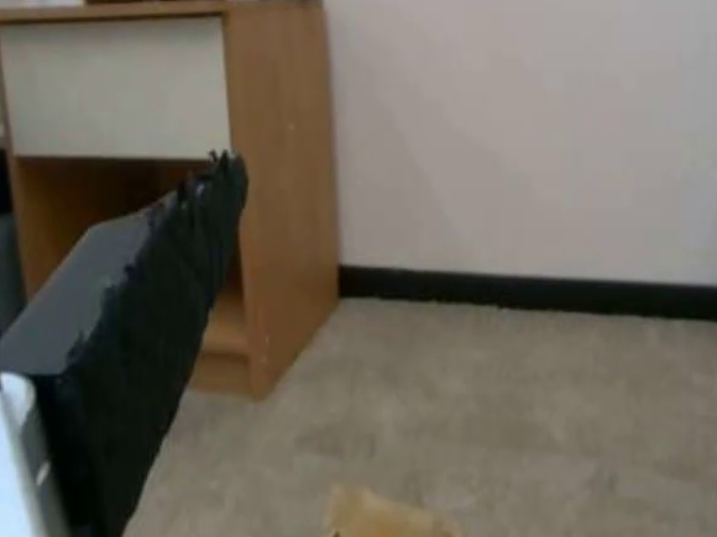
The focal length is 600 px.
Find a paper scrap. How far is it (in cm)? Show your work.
Position in the image: (390, 531)
Endpoints: (326, 525), (458, 534)
Apparent size = sqrt((458 - 326)^2 + (534 - 525)^2) = 132 px
Actual size ≈ 13.7 cm
Depth = focal length * actual size / apparent size = 600 * 13.7 / 132 = 62.3 cm
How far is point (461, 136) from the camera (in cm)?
110.3
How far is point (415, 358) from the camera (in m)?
0.986
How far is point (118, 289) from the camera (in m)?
0.082
